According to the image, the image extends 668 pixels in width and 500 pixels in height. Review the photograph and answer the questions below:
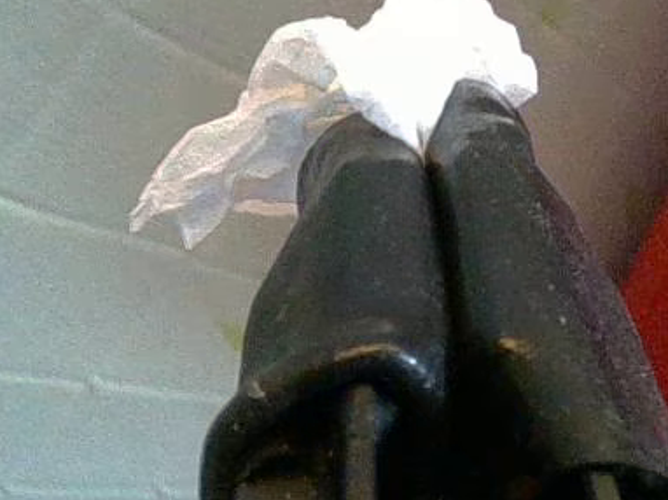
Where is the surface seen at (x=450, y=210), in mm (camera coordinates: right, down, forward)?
(11, -4, 68)

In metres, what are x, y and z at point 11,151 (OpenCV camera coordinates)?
(-0.121, -0.037, 0.276)

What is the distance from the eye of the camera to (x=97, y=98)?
27.2cm

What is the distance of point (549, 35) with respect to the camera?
326 millimetres

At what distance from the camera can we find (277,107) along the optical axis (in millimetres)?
83

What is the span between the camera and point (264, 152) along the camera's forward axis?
8.4cm

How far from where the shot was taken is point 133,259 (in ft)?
1.11

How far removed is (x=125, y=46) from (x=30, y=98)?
0.128ft

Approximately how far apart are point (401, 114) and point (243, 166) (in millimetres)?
19

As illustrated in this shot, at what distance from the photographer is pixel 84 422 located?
0.41 m

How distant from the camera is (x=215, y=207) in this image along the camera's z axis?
0.09 meters

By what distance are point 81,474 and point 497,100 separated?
436mm

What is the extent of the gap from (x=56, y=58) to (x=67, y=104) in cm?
1.9

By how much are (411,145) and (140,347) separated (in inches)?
13.07

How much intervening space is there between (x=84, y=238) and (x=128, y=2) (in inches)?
4.43

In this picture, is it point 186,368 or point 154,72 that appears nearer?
point 154,72

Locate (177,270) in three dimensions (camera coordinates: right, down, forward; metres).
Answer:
(-0.076, 0.010, 0.351)

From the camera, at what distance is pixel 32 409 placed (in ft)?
1.28

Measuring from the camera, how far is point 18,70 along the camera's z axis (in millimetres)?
255
